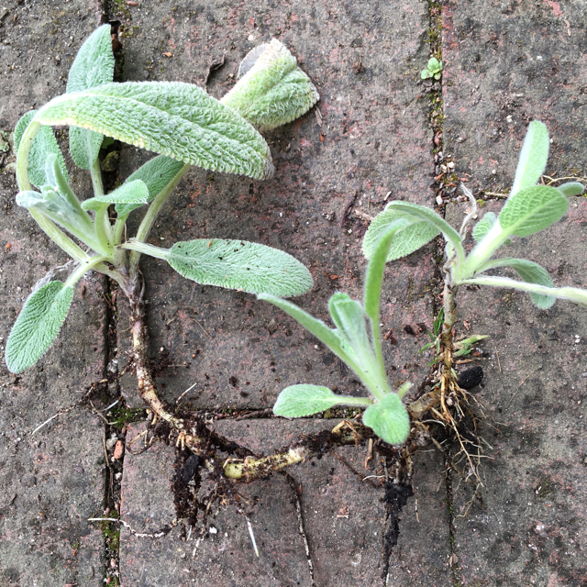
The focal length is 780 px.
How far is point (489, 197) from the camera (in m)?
0.27
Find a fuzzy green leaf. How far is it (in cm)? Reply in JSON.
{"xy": [167, 124], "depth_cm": 23.7}
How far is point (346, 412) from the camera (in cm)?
26.8
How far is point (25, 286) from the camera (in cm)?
28.3
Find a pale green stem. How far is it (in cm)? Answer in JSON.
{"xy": [38, 215], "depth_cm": 25.4}
